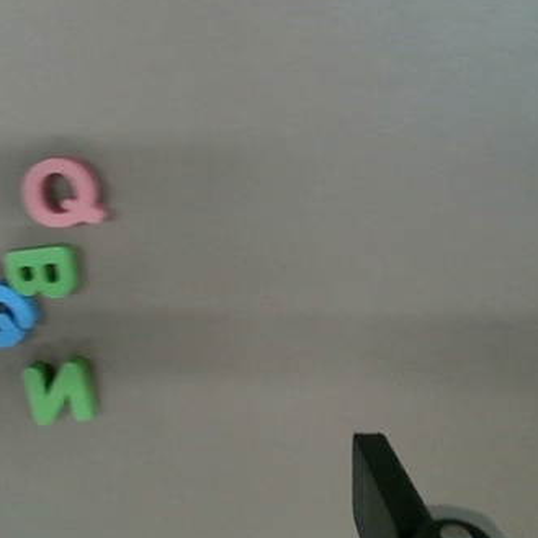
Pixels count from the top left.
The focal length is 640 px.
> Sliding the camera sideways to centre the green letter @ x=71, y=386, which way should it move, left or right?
left
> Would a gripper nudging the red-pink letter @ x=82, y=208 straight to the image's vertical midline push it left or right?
right
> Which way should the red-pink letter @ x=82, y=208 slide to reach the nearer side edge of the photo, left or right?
left
